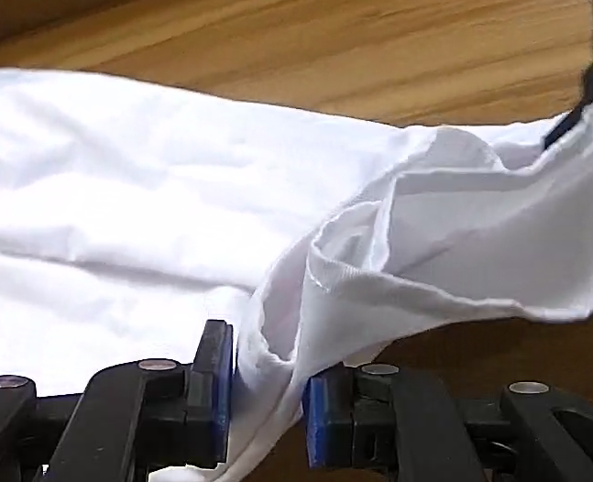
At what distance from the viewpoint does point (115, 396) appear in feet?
0.307

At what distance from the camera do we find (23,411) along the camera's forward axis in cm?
8.7

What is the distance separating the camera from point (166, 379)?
0.348ft

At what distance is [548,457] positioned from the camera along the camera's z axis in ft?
0.247

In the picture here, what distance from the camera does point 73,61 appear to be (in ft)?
1.796

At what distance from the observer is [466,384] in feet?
0.901

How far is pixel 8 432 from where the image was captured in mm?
82

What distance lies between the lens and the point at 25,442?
0.086 meters

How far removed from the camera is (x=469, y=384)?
27.4 cm
